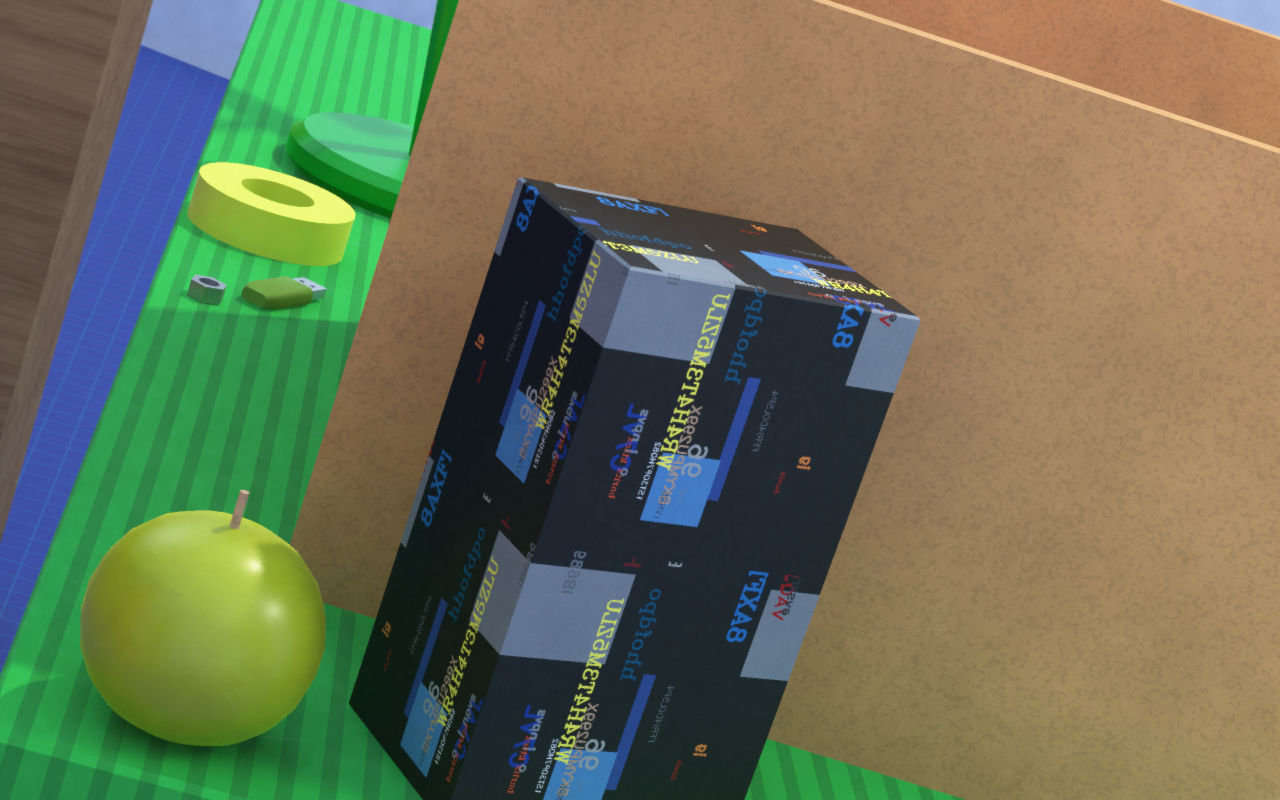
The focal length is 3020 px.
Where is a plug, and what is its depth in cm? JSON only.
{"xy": [282, 292], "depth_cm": 118.0}
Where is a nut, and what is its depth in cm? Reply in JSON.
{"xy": [206, 290], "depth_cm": 115.7}
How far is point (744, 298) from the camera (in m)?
0.77
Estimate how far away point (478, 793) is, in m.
0.80
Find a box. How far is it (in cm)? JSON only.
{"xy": [627, 504], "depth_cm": 78.4}
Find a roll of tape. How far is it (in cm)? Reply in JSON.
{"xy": [271, 214], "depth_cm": 123.8}
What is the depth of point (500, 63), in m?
0.87
